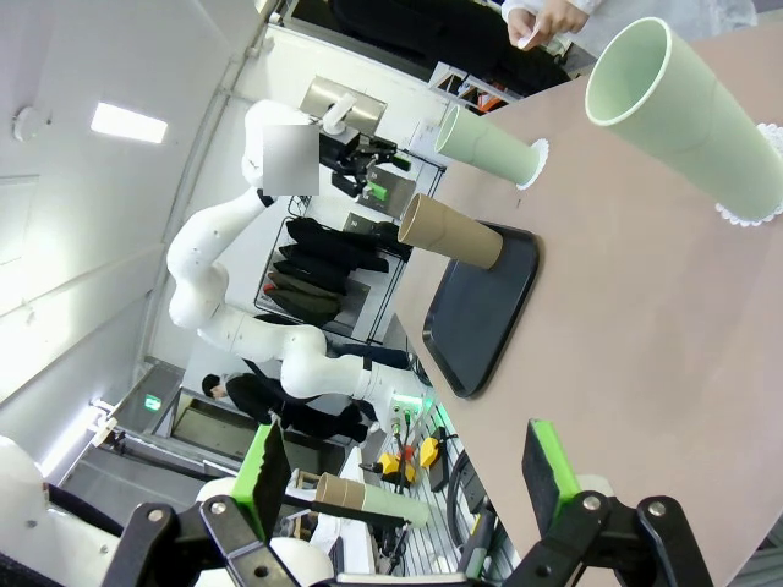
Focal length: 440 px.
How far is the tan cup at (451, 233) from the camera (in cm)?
69.0
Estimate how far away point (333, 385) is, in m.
1.140
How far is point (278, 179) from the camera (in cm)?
76.9
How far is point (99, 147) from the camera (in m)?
2.186
